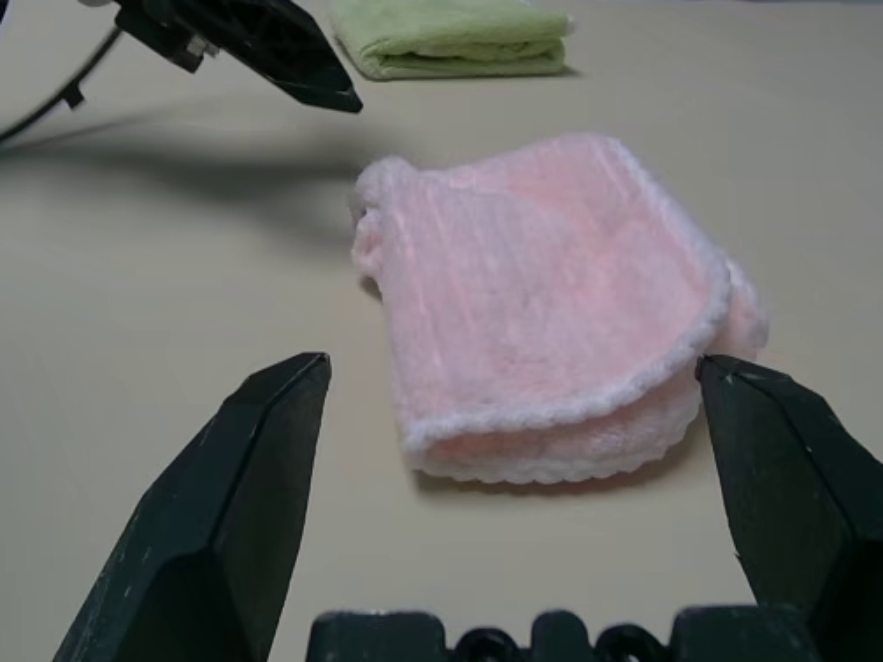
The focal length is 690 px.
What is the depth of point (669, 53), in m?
0.652
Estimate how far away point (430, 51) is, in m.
0.514
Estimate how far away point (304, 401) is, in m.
0.111
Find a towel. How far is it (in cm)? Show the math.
Pixel: (546, 309)
Edge pixels: (388, 331), (752, 286)
Size in the image = sqrt((752 - 388)**2 + (331 - 286)**2) = 367 px
Actual size ~ 13.3 cm
Depth = focal length * actual size / size in the image = 690 * 13.3 / 367 = 25.0 cm
